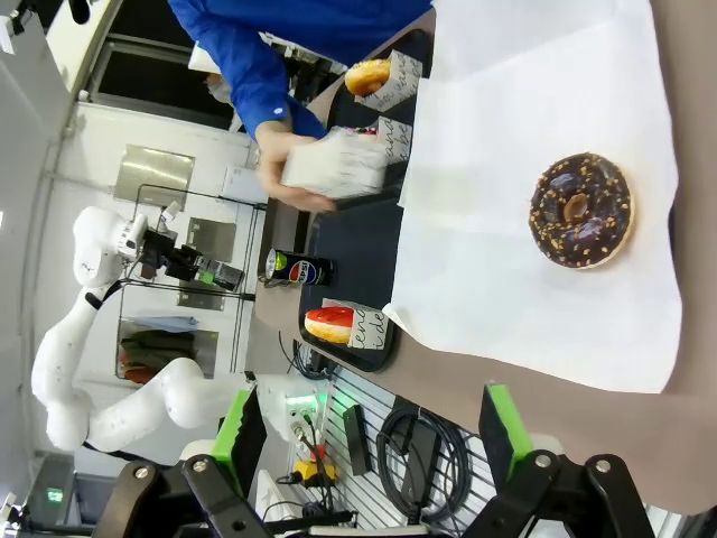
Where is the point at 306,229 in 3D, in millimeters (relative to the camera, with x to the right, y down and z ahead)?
(-92, -105, 811)

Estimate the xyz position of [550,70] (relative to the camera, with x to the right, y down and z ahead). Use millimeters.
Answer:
(190, -203, 323)

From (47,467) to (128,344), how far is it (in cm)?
166.6

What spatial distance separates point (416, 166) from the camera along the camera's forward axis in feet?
1.508

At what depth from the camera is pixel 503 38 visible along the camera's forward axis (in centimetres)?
37.3

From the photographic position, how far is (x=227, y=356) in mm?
3797

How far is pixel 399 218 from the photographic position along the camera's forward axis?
0.539 metres

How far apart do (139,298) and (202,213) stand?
989 mm

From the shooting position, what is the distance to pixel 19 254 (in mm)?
2637

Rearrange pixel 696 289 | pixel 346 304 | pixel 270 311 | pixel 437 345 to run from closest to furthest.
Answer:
pixel 696 289
pixel 437 345
pixel 346 304
pixel 270 311

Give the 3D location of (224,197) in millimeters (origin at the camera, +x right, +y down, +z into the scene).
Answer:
(-1194, -783, 3639)

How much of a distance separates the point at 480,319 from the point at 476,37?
0.324 m

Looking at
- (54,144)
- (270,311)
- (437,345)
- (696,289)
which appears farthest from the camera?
(54,144)

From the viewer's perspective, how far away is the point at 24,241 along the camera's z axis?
8.800 ft

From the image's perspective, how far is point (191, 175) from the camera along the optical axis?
3502mm

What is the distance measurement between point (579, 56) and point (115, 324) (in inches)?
156.08

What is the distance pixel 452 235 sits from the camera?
1.395 ft

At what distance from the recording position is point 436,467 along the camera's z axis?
603mm

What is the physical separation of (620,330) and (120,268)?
33.19 inches

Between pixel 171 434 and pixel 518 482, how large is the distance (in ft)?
12.756

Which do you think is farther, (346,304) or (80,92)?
(80,92)

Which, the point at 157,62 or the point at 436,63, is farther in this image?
the point at 157,62
